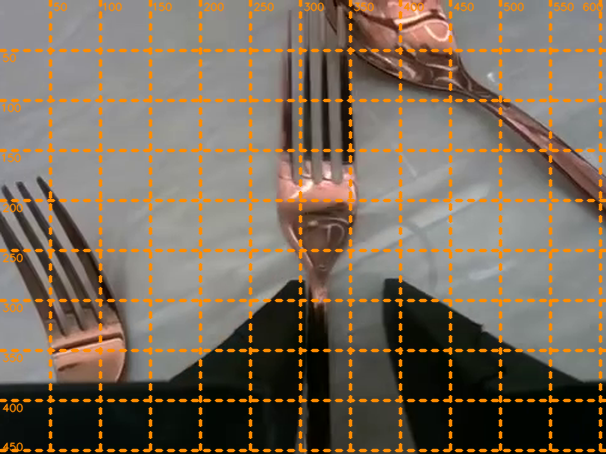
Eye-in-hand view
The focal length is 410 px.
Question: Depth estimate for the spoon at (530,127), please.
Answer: 0.114 meters from the camera.

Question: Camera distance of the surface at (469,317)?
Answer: Depth: 0.104 meters.

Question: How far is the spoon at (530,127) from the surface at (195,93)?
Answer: Just about 0.097 meters.

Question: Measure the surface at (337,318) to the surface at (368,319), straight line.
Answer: Around 0.008 meters, point to point.

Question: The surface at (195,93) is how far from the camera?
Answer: 0.121 meters from the camera.

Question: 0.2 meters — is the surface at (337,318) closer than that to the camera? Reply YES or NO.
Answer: YES.

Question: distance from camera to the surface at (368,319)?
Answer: Around 0.104 meters.

